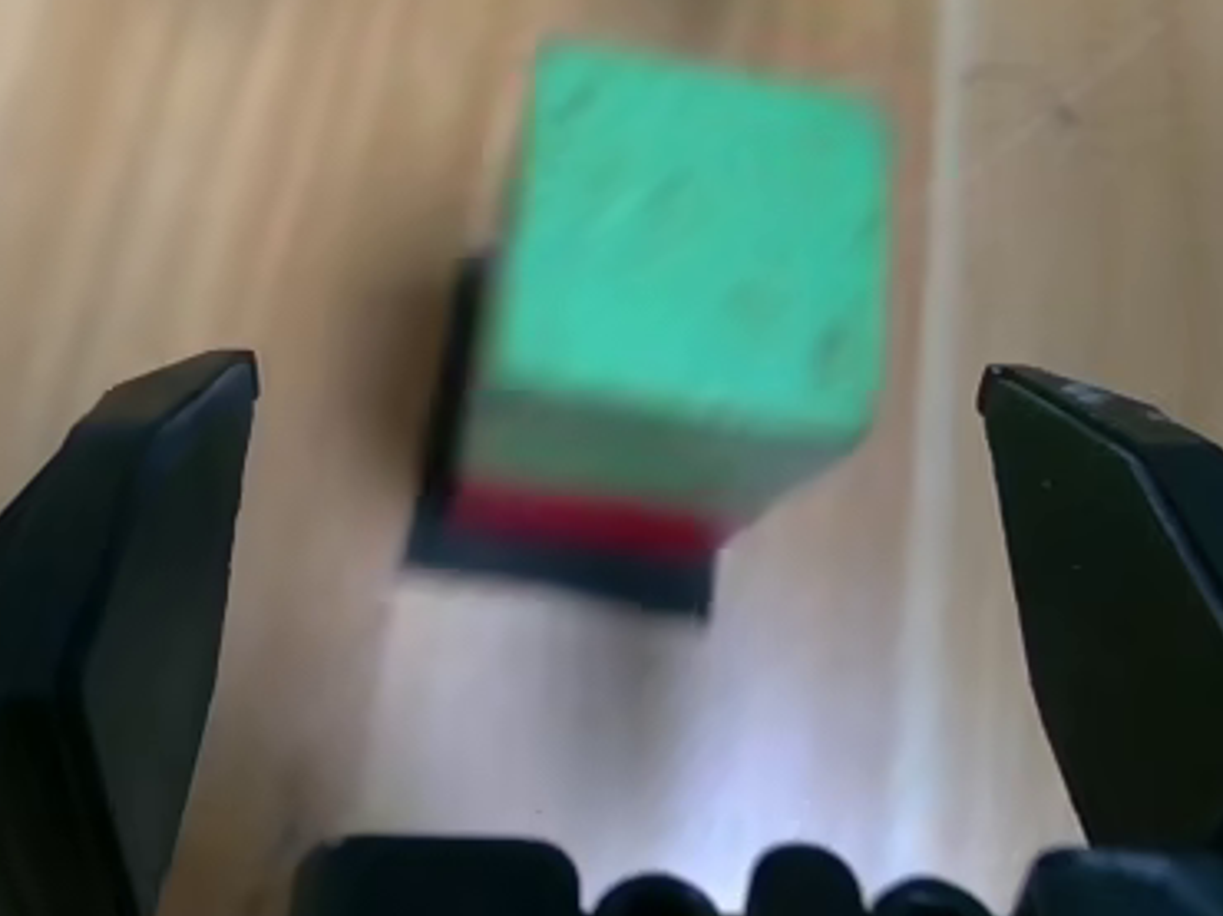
Before I do anything, I need to know how wide the green block @ [685, 305] is.
a) 2 centimeters
b) 4 centimeters
b)
how far away is the green block @ [685, 305] from the camera in this shot
a) 26 centimeters
b) 93 centimeters
c) 50 centimeters
d) 14 centimeters
d)
